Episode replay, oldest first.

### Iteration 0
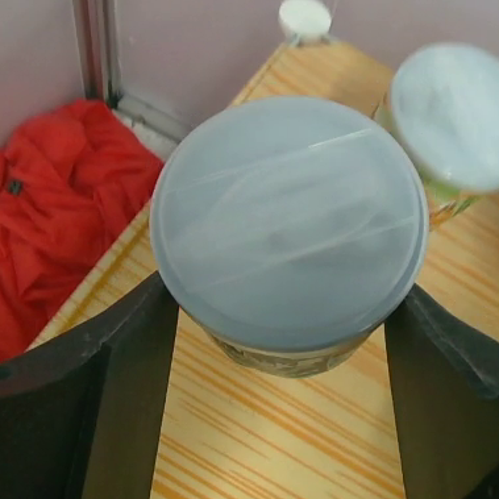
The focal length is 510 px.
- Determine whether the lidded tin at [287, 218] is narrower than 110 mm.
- yes

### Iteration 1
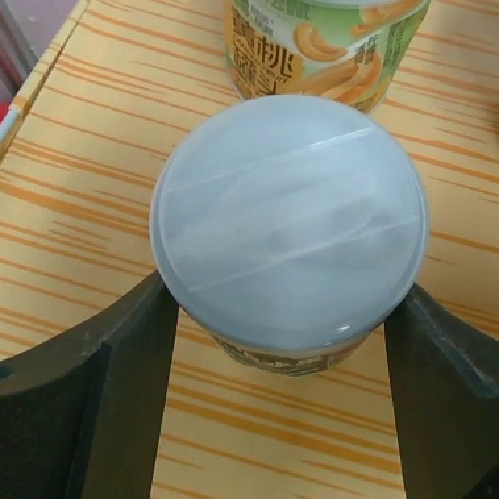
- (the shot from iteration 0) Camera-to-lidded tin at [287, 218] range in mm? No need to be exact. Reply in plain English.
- Roughly 126 mm from the viewpoint.
